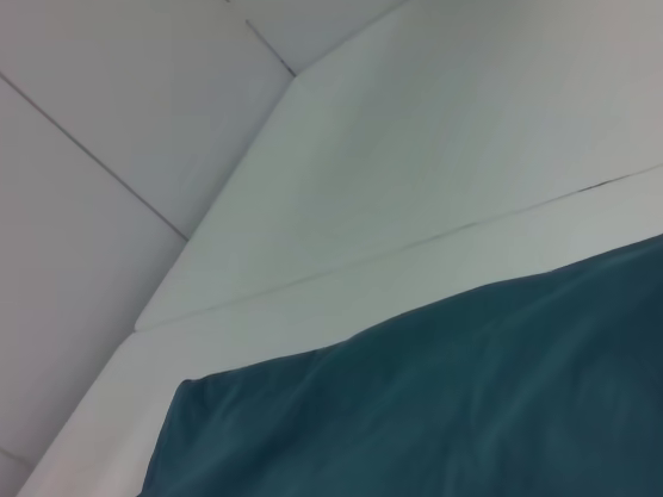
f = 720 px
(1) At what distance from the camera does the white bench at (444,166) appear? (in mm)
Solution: It's roughly 673 mm from the lens.
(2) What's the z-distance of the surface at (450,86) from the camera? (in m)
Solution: The depth is 0.800 m.
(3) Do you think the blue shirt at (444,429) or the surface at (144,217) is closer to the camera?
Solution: The blue shirt at (444,429) is closer.
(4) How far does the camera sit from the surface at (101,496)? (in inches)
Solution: Roughly 28.3 in from the viewpoint.
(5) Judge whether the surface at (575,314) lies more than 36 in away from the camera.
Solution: No.
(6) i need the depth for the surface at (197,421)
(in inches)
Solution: The camera is 25.8 in from the surface at (197,421).
